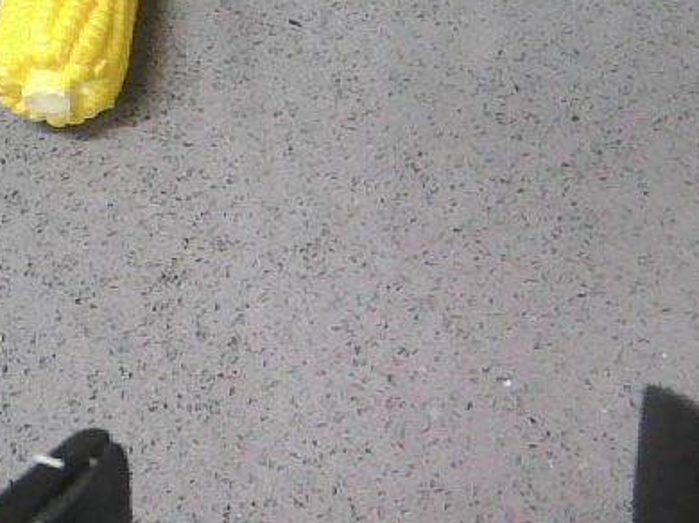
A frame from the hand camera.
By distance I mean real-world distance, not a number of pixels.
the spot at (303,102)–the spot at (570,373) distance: 15.1 centimeters
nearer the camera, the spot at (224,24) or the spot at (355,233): the spot at (355,233)
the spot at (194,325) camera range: 30.1 centimeters
